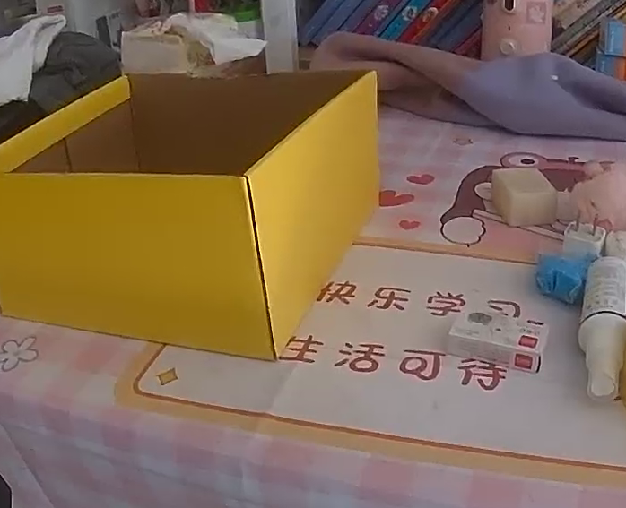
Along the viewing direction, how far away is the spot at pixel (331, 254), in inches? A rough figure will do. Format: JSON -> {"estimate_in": 18}
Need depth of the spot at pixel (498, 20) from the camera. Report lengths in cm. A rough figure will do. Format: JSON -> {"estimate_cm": 73}
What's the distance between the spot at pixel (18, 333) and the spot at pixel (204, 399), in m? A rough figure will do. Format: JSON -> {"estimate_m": 0.18}
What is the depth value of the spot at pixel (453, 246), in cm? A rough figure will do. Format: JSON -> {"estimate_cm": 49}
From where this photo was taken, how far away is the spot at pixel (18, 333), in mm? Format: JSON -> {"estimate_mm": 450}
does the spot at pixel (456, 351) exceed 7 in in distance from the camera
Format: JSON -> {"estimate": true}
